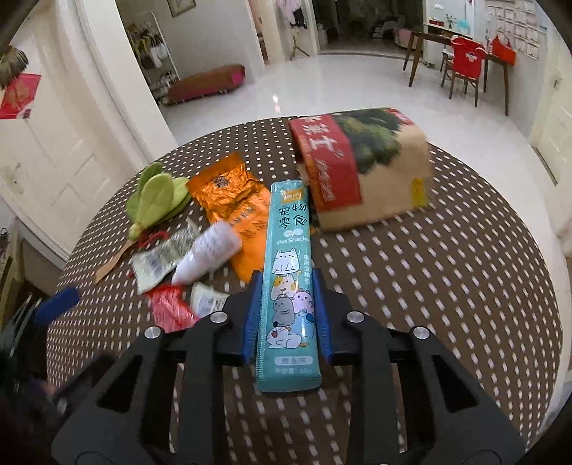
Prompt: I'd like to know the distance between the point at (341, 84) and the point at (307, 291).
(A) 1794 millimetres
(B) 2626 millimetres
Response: B

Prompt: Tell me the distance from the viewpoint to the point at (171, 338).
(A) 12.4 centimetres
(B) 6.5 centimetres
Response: B

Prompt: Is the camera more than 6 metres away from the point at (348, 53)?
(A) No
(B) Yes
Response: A

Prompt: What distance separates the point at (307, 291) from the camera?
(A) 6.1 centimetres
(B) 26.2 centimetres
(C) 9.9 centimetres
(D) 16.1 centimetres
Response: C

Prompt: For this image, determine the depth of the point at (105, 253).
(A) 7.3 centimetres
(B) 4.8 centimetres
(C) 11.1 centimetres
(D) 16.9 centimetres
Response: D

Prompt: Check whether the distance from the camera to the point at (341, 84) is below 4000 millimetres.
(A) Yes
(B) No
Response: A

